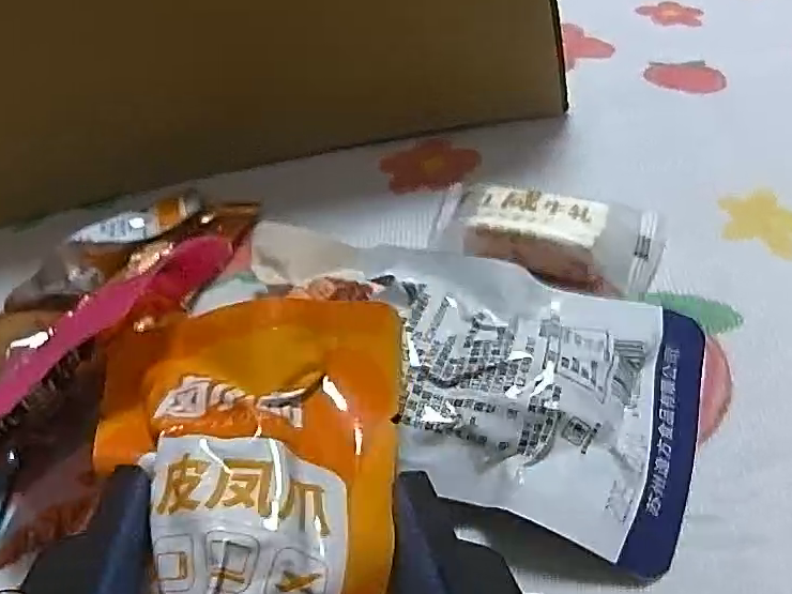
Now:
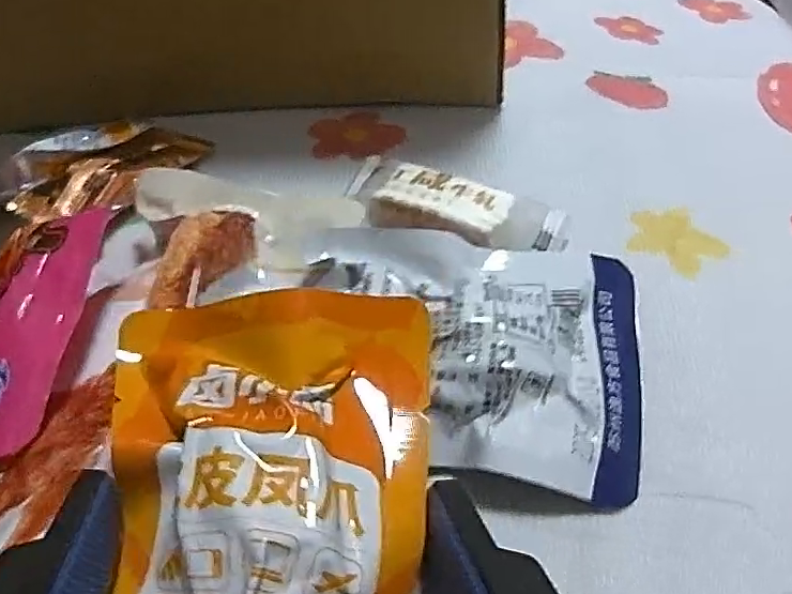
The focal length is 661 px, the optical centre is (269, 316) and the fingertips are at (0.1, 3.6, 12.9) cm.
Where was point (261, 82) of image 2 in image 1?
[323, 124]
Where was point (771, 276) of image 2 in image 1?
out of view
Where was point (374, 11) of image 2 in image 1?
[427, 34]
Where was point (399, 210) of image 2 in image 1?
[495, 236]
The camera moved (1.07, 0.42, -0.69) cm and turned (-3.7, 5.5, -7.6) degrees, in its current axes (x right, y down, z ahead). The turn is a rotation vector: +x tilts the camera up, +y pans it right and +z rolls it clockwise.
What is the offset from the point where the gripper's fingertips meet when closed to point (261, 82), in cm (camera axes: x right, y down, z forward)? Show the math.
In image 1: (323, 124)
Lens distortion: too large to triangulate
Estimated depth ≈ 24.0 cm
Right of the camera ≈ -0.3 cm
Down from the camera ≈ -8.9 cm
Offset = (right, down, depth) - fingertips = (-0.3, -8.9, 24.0) - (0.1, 3.6, 12.9) = (-0.4, -12.5, 11.1) cm
Between the fingers? no
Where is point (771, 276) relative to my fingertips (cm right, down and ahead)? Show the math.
In image 1: out of view, so can't triangulate
Estimated depth ≈ 15.0 cm
Right of the camera ≈ 14.5 cm
Down from the camera ≈ -1.2 cm
Offset = (right, down, depth) - fingertips = (14.5, -1.2, 15.0) - (0.1, 3.6, 12.9) = (14.4, -4.8, 2.1) cm
Between the fingers? no
